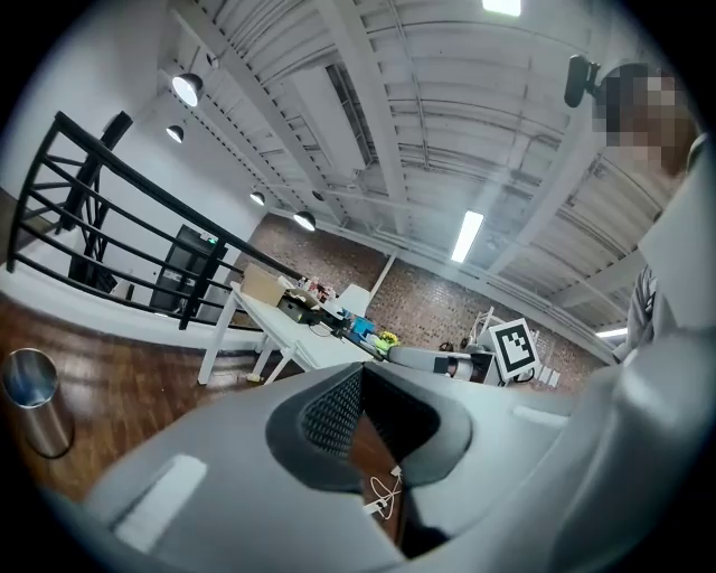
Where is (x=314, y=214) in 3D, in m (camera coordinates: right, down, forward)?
(-1.428, -2.200, 5.287)

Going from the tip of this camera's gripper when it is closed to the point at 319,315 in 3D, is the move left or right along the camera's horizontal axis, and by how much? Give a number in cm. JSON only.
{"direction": "left", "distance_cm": 25.9}

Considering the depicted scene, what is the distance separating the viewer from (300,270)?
4633 millimetres

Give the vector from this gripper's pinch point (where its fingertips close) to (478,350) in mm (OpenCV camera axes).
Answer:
(139, 32, 63)

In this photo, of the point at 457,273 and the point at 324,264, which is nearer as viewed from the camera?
the point at 457,273

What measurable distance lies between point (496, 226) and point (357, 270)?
294.4 centimetres

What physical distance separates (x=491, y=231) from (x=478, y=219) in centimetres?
107.6

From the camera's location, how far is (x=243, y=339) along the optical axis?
1481 millimetres

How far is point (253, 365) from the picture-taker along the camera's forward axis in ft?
4.472

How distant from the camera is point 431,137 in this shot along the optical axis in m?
1.478

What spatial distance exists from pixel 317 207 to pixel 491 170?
477.1cm

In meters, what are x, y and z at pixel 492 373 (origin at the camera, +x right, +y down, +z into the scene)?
(0.154, 0.106, 0.149)

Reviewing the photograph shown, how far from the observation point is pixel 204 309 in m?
4.950

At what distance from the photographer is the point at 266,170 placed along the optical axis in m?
3.817

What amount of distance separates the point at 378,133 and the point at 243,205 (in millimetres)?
5613

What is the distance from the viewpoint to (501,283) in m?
2.707

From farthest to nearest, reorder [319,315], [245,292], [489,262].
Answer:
[489,262]
[319,315]
[245,292]

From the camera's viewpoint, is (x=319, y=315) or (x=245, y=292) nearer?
(x=245, y=292)

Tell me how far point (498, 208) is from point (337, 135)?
230.9cm

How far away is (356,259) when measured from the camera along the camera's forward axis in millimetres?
4168

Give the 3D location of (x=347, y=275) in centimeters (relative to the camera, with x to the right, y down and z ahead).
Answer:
(-26.5, -12.3, 410.7)

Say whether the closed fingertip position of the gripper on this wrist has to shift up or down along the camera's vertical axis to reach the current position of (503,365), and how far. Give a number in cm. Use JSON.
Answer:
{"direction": "down", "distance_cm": 4.3}

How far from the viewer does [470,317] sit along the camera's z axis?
292.3 centimetres

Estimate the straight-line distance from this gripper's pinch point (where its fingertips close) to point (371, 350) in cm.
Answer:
125.9

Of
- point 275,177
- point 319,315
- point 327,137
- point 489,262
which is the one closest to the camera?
point 319,315

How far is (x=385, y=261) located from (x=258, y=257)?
116.68 inches

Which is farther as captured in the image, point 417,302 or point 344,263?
point 344,263
